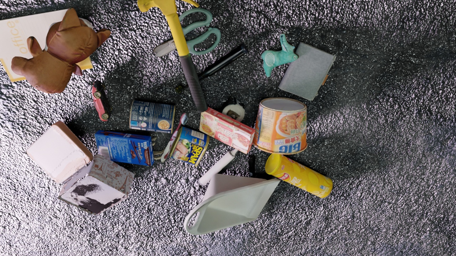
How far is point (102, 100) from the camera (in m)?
0.82
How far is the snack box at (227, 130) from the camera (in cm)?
86.9
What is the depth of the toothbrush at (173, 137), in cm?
86.8
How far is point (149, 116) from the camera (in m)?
0.82
